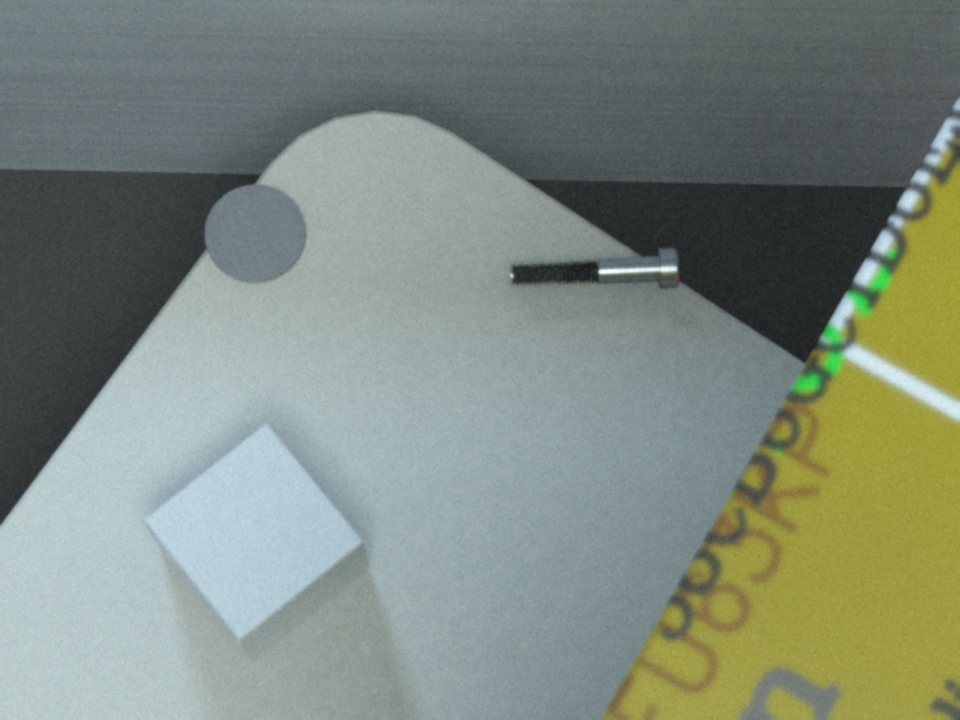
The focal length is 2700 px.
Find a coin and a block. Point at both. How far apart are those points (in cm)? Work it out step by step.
Coin: pixel (255, 234), depth ≈ 62.3 cm
Block: pixel (259, 542), depth ≈ 57.4 cm
Gap in the image plane ≈ 6.8 cm
Depth gap = 62.3 − 57.4 = 4.9 cm
Total distance = √(gap in the image plane² + depth gap²) = √(6.8² + 4.9²) = 8.4 cm
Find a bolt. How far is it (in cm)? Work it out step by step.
Pixel: (603, 271)
Opposite edges: (510, 268), (678, 268)
Span in the image = 678 − 510 = 168 px
Physical span ≈ 3.8 cm
Distance = focal length × physical span / span in the image = 2700 × 3.8 / 168 = 61.1 cm
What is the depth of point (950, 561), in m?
0.30
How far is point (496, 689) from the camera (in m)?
0.60
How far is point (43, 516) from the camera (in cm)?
60.9
